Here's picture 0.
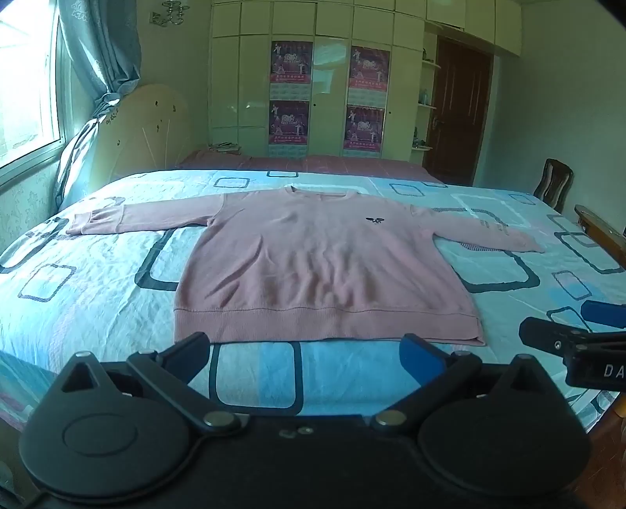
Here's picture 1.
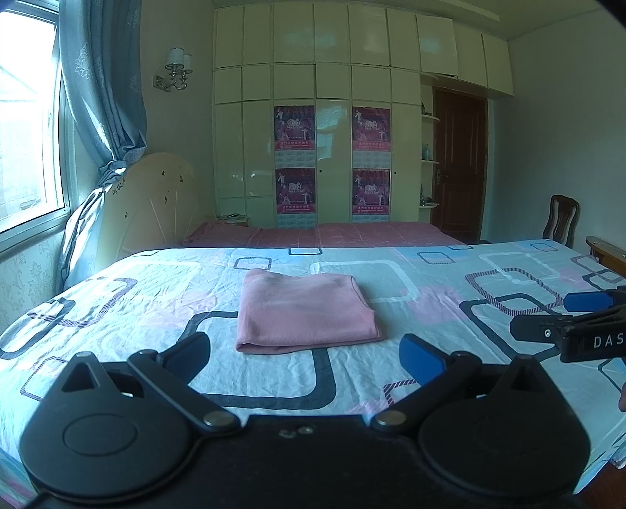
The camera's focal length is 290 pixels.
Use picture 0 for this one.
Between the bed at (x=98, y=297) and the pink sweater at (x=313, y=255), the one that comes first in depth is the bed.
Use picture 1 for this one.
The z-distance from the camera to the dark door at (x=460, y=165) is 313.5 cm.
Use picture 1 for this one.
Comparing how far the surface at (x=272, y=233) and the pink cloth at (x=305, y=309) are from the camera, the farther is the surface at (x=272, y=233).
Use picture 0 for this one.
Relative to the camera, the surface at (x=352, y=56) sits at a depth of 221.6 cm.
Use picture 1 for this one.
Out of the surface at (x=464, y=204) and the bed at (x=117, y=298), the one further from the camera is the surface at (x=464, y=204).
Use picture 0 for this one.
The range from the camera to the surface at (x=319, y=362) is 32.6 cm.
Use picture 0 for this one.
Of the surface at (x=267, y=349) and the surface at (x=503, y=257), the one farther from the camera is the surface at (x=503, y=257).
